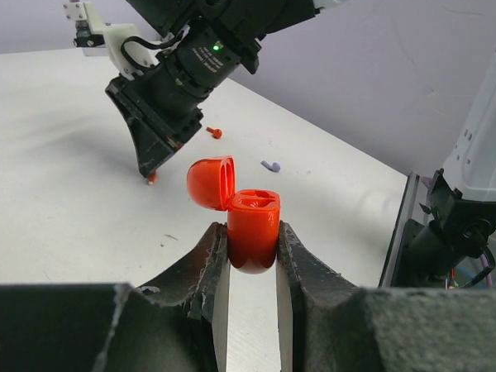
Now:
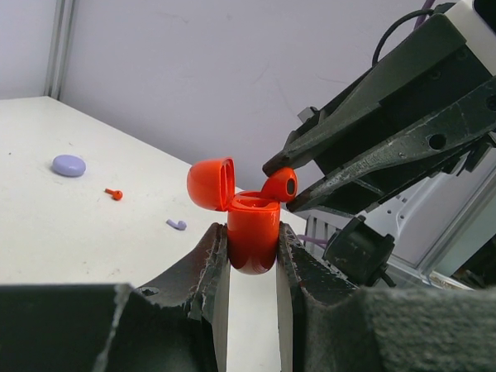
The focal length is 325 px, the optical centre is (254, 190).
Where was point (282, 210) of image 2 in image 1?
[381, 164]
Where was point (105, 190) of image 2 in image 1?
[206, 128]
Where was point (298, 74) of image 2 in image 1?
[419, 7]
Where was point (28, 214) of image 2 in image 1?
hidden
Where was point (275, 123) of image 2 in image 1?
[384, 67]
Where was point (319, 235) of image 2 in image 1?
[421, 194]
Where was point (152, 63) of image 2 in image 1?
hidden
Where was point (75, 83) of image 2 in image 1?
hidden
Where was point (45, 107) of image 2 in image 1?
hidden
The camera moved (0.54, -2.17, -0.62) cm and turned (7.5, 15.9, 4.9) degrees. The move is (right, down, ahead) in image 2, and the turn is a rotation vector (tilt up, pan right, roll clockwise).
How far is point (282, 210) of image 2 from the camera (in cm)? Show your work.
In image 1: (381, 164)
Lens distortion: small
Without the rotation = (381, 164) rotated by (-7.5, -15.9, -4.9) degrees = (284, 201)
Disparity in y = 201 - 210 = -9 px, too small to triangulate
Depth ~ 75.9 cm
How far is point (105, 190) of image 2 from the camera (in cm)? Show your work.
In image 1: (206, 128)
Lens distortion: small
Without the rotation = (206, 128) rotated by (-7.5, -15.9, -4.9) degrees = (105, 177)
Disparity in y = 177 - 190 = -13 px
Pixels from centre = 177 - 190 = -13 px
Depth = (focal length * move down - pixels from centre * move ahead) / disparity = (325 * (-2.17) - (-13) * (-0.62)) / (-13) = (-705.25 - 8.06) / (-13) = -713.31 / (-13) = 54.9 cm
